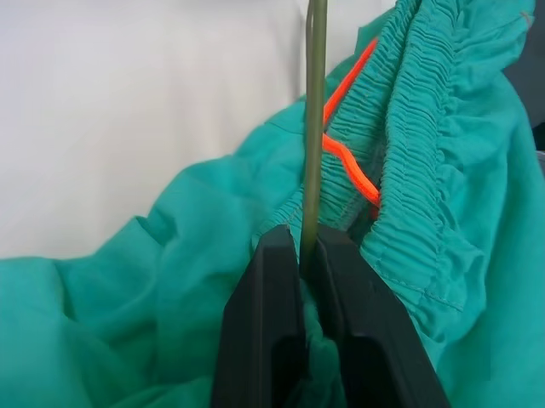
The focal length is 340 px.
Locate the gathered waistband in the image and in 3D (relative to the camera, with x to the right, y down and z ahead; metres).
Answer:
(417, 144), at (0.049, -0.021, 0.112)

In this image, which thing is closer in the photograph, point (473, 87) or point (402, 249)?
point (402, 249)

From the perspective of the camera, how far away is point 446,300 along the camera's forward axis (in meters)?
0.088

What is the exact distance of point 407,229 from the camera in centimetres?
9.0

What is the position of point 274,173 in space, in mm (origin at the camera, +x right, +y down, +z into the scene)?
(1, -11, 121)

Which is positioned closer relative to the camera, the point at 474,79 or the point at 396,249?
the point at 396,249

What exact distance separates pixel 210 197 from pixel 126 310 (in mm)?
43

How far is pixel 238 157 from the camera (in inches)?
5.36

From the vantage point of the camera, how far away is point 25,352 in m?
0.087

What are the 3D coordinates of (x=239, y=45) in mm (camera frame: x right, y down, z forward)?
(-21, -101, 211)

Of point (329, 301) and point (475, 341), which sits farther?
point (475, 341)

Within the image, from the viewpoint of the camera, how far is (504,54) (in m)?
0.141

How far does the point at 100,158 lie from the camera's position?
160mm

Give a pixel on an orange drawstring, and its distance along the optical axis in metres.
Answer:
[349,161], 0.112 metres

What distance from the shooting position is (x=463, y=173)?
0.119 metres

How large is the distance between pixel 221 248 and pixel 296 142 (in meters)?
0.054

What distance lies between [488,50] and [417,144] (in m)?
0.067

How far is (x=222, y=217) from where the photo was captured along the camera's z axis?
10.8cm

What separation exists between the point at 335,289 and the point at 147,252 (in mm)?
64

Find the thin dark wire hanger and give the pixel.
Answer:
(314, 128)
